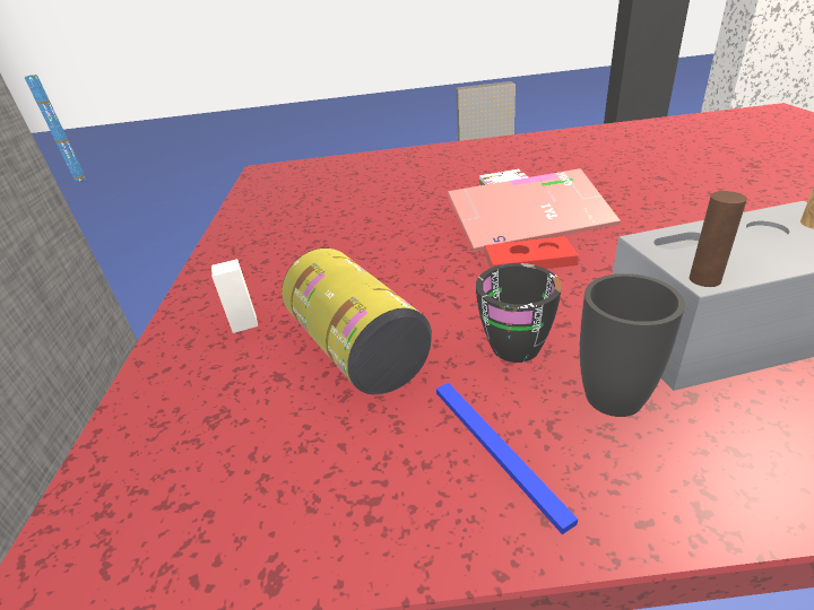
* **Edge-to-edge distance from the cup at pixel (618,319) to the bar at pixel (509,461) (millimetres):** 64
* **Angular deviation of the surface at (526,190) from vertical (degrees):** 73
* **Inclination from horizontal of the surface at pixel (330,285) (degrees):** 19
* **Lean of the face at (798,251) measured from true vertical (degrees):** 90
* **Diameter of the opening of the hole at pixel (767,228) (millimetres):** 25
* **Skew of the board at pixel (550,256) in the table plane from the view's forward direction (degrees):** 90
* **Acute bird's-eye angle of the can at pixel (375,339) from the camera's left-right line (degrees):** 56
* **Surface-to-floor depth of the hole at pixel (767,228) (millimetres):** 3
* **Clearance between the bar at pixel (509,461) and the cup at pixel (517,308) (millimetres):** 44
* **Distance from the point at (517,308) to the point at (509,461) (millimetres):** 95
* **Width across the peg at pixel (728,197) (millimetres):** 17
